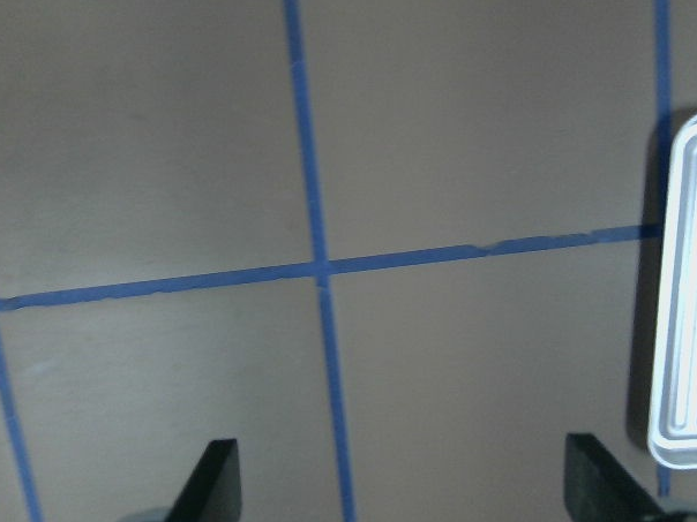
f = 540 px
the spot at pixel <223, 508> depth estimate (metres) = 0.129
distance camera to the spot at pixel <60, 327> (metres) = 0.384
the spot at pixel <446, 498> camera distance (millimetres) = 408
